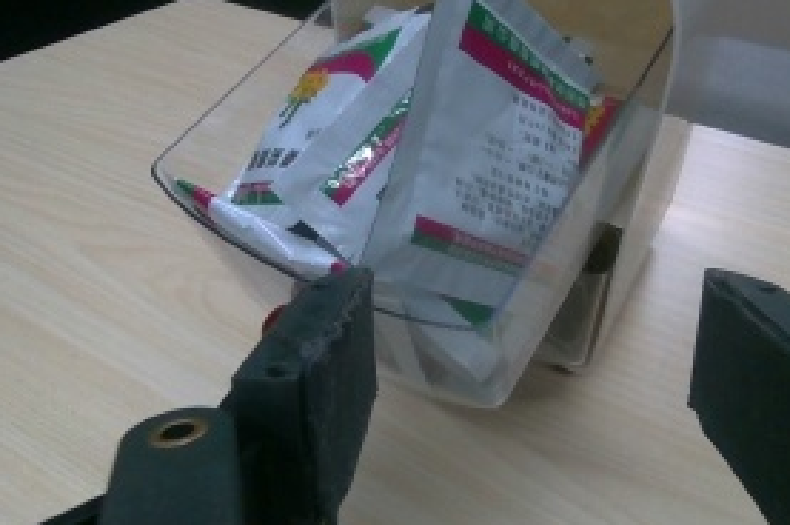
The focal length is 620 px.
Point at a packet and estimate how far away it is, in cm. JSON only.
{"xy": [486, 166], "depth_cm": 16.3}
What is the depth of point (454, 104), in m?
0.15
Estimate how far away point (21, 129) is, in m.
0.46
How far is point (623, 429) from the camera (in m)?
0.29
